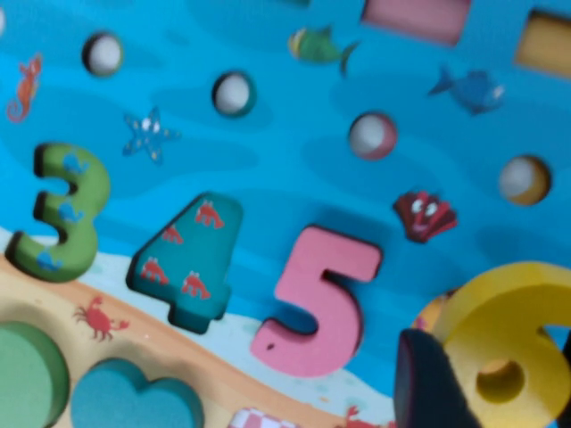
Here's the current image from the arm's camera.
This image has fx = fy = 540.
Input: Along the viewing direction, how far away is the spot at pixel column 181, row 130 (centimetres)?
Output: Looks like 15.7 cm.
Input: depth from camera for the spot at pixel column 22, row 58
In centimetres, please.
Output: Roughly 16.4 cm.
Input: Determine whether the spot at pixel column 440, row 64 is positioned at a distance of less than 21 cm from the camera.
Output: yes
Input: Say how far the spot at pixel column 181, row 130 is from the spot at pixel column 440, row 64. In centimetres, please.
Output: Roughly 7.4 cm.
